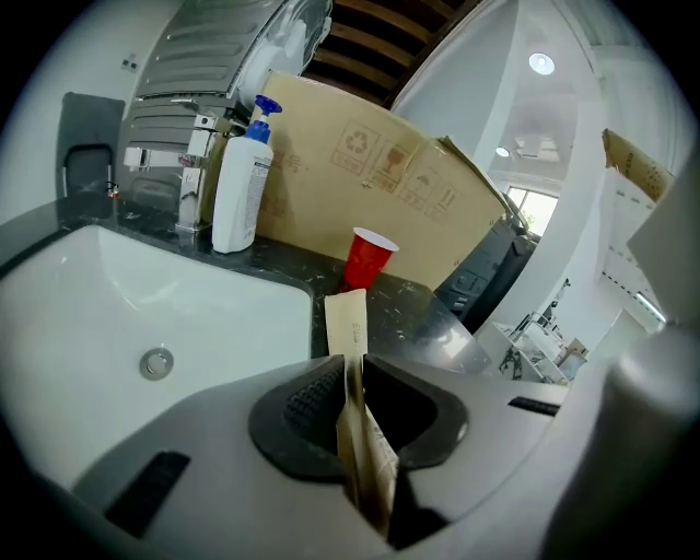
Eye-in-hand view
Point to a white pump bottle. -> (241,185)
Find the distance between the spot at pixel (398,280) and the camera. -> 35.0 cm
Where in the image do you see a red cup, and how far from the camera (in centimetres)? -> (366,259), 22.4 cm
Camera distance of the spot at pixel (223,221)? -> 17.1 cm
